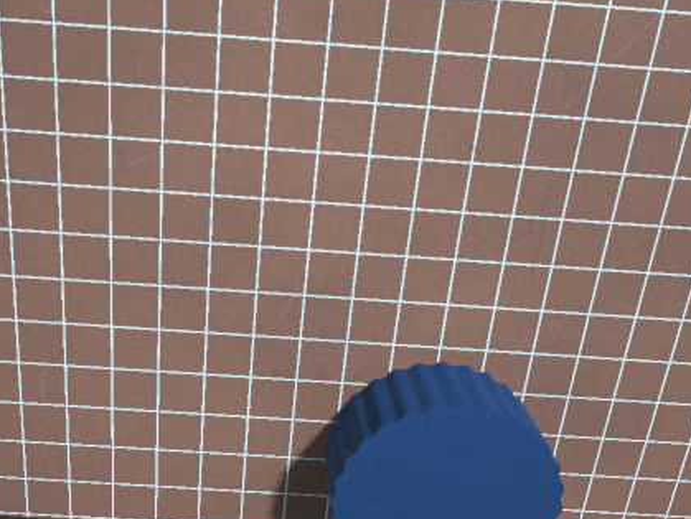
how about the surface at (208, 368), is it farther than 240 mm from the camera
Nope
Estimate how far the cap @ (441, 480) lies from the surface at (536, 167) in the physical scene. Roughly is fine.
67 mm
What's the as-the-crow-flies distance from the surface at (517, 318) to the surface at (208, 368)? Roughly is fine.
68 mm
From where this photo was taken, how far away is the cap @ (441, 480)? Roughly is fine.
150 mm
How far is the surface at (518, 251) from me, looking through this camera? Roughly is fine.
154 mm
